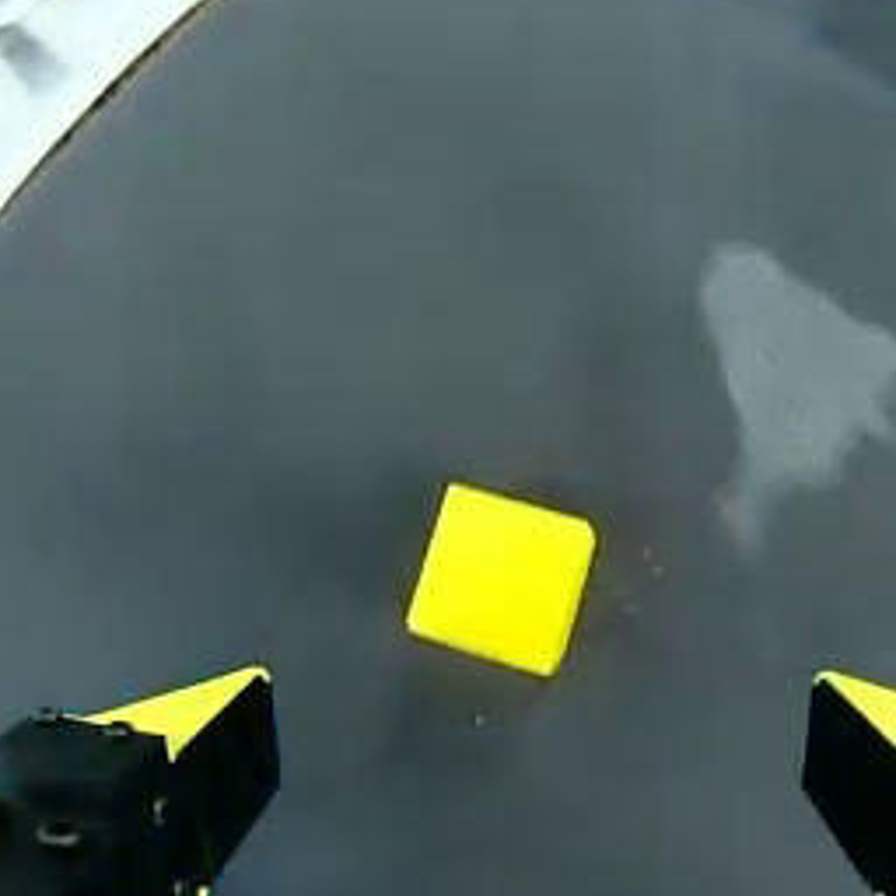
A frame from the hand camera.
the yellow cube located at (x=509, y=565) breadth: 3.2 cm.
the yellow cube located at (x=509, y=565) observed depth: 14.3 cm.
